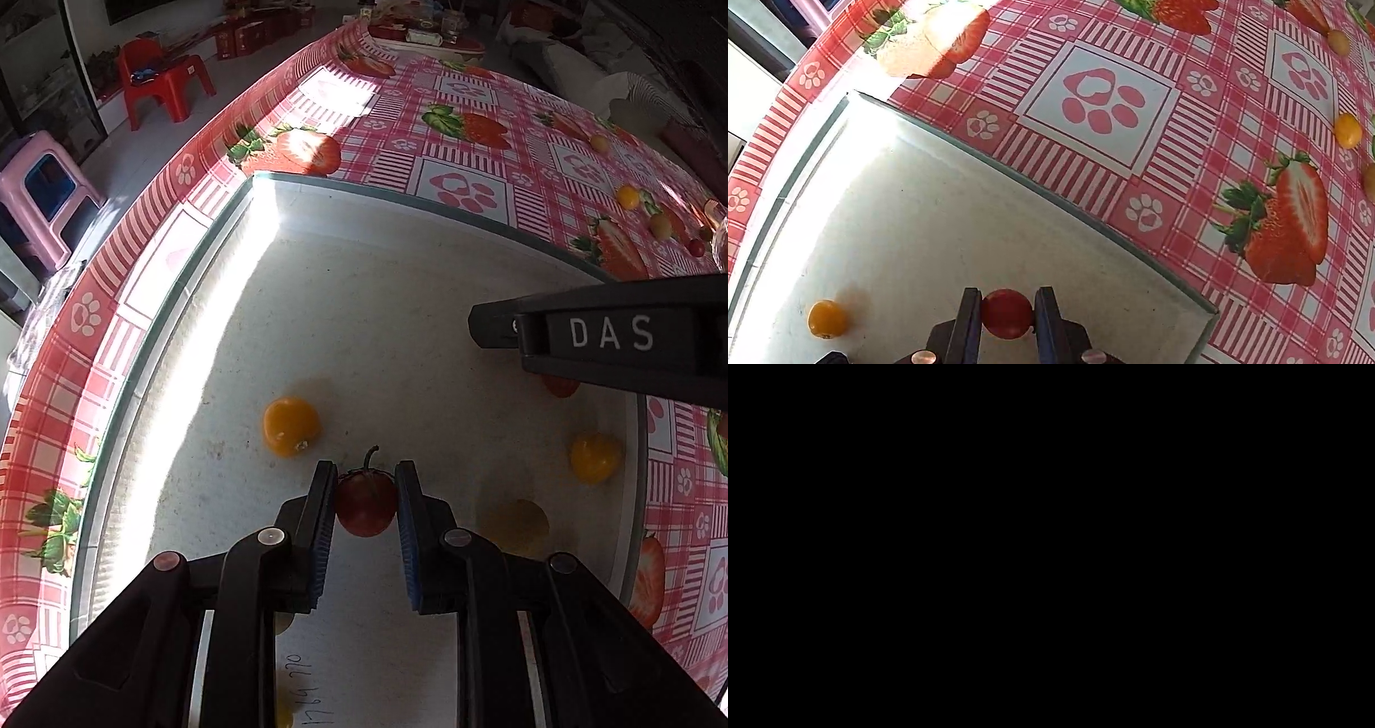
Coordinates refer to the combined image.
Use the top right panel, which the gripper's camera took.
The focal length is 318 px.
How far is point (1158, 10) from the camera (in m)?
0.17
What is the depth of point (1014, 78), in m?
0.17
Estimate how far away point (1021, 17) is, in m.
0.19
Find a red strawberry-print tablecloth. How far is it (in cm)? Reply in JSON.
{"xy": [1117, 108], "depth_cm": 15.8}
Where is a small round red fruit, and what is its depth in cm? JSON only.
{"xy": [1007, 314], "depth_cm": 11.6}
